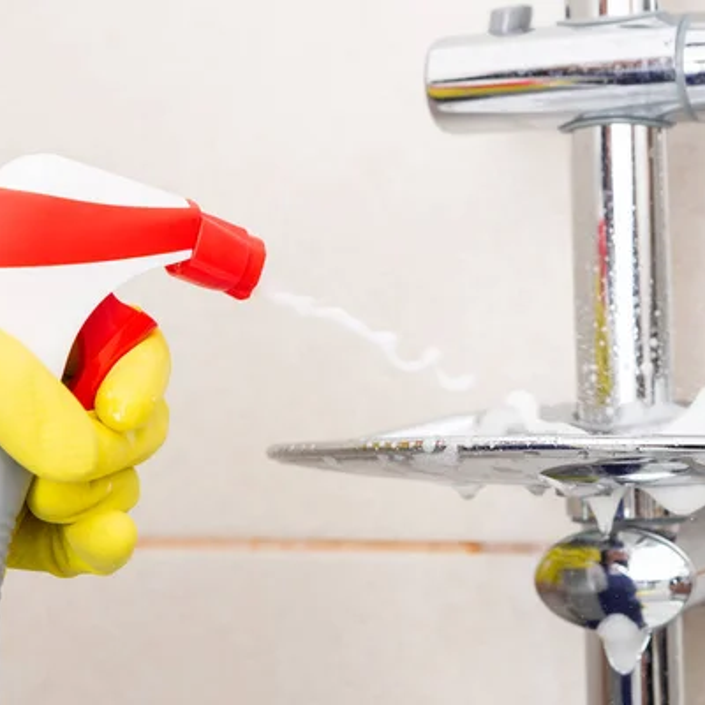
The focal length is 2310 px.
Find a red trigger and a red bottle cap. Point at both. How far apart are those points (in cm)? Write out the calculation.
Red trigger: pixel (106, 344), depth ≈ 61.6 cm
Red bottle cap: pixel (222, 259), depth ≈ 64.2 cm
Difference in the image plane ≈ 3.8 cm
Depth difference = 64.2 - 61.6 = 2.6 cm
Total distance = √(difference in the image plane² + depth difference²) = √(3.8² + 2.6²) = 4.6 cm
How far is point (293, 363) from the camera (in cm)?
81.0
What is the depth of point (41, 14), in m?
0.86
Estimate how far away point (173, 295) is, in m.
0.83
